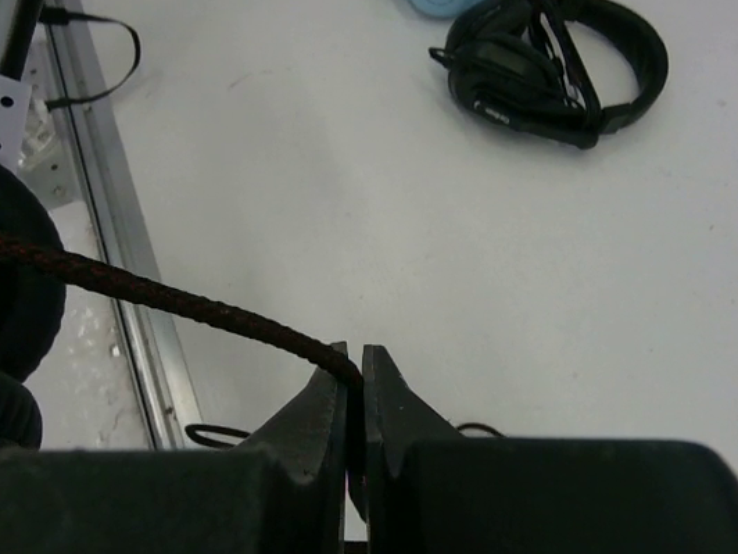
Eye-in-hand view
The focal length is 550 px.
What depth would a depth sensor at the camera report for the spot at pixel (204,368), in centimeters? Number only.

40.8

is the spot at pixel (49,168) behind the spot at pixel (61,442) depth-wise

yes

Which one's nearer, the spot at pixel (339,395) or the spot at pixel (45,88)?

spot at pixel (339,395)

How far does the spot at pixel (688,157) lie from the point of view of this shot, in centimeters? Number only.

48.8

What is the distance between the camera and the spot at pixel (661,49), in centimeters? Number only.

49.2

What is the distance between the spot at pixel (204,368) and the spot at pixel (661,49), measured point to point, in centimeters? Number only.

48.4

